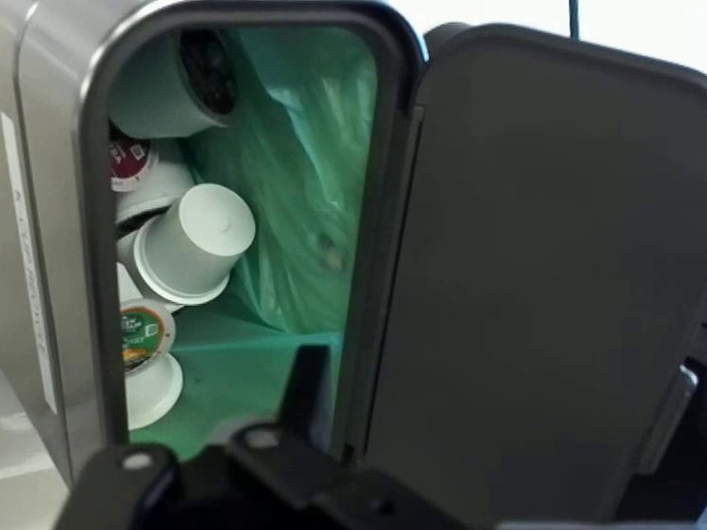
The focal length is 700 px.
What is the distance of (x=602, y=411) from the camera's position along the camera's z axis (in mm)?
247

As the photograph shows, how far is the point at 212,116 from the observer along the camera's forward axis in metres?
0.297

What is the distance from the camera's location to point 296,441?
0.114m

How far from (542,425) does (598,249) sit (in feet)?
0.252

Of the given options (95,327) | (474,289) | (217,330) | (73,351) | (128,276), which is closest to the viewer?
(95,327)

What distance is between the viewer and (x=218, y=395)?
0.363m

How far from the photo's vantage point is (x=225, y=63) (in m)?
0.315

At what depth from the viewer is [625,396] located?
239mm

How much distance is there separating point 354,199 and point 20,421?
1.008 ft

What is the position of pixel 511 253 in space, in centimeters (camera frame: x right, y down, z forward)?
(5.6, -0.4, 24.3)

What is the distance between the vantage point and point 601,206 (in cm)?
22.0

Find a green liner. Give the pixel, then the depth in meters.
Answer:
(308, 180), 0.291 meters

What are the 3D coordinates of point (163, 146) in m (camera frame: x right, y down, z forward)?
(-0.094, -0.059, 0.356)

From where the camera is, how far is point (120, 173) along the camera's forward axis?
0.319m

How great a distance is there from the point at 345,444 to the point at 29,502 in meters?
0.282

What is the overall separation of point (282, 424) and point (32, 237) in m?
0.155

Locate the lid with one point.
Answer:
[560,268]

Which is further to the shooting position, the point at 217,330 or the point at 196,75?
the point at 217,330

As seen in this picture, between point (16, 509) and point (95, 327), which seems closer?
point (95, 327)
